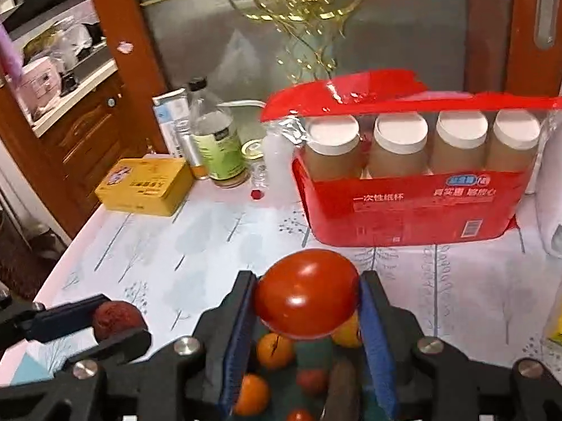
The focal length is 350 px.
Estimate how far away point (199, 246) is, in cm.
50.9
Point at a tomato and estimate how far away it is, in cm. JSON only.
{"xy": [306, 294], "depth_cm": 10.9}
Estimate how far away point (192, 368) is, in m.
0.072
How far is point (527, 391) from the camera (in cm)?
5.6
